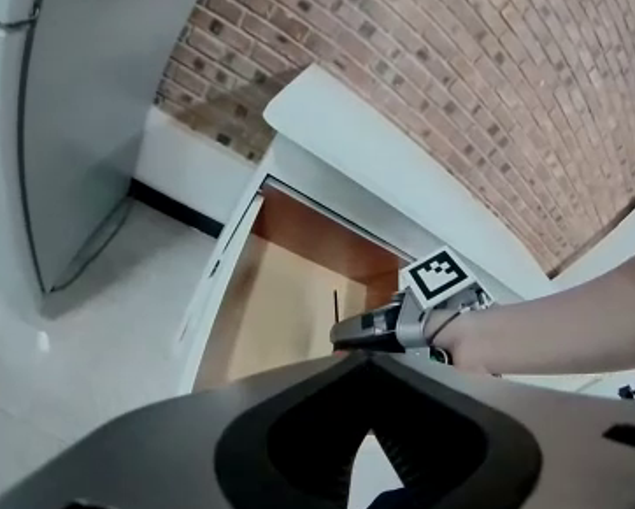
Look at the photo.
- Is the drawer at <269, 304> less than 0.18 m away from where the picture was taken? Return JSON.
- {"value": false}
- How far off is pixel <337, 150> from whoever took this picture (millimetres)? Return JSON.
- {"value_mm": 268}
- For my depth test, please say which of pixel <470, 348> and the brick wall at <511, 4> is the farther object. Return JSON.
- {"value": "brick wall at <511, 4>"}
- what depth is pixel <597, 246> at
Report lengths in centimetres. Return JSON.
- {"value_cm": 104}
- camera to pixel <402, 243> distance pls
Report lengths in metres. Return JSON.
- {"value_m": 0.40}
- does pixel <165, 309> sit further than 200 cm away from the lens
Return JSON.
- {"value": false}
